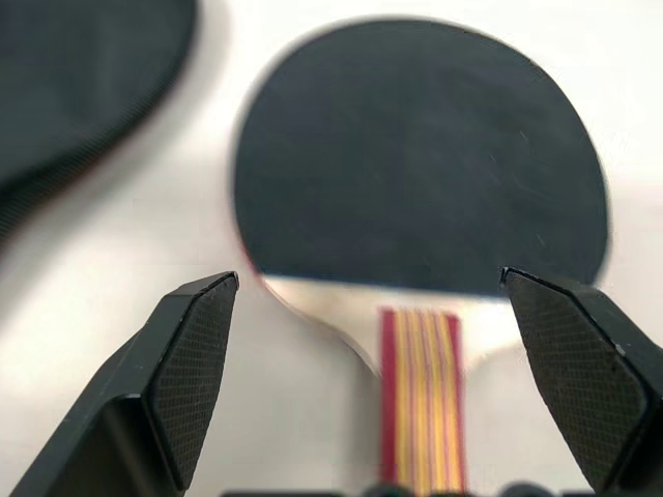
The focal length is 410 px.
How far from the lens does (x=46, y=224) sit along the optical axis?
157mm

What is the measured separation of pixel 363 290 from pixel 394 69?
110mm

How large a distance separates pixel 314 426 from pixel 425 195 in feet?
0.313

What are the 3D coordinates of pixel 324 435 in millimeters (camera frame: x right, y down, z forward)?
(0, 62, 135)

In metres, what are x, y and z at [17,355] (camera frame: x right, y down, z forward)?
(-0.107, 0.037, 0.140)

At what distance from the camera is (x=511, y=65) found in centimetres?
19.7

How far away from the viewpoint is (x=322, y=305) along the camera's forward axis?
0.140 m

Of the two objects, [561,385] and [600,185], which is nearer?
[561,385]

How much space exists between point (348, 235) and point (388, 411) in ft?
0.205

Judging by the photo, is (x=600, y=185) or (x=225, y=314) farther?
(x=600, y=185)

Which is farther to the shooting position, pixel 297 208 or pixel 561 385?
pixel 297 208

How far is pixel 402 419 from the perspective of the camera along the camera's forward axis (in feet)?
0.399

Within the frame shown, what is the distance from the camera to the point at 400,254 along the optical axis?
151 millimetres

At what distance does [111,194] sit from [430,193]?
12.8 cm

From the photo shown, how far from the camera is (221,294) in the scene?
93mm

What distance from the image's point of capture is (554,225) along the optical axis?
0.531 ft

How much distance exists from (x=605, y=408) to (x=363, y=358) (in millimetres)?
89

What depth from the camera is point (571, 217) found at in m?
0.164

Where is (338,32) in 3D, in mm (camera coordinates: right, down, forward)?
(6, -104, 196)

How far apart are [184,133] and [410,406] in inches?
5.55

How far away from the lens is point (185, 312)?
0.075 metres
